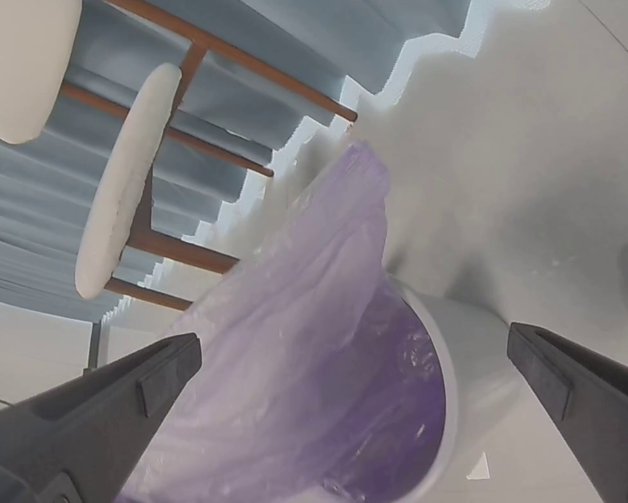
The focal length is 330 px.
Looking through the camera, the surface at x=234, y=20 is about 56 cm away.
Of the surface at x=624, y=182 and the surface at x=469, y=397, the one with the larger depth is the surface at x=624, y=182.
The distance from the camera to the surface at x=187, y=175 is 95 cm.
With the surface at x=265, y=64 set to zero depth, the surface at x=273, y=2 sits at -11 cm.
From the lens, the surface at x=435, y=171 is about 55 cm away.
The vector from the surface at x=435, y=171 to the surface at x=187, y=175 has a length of 71 cm.
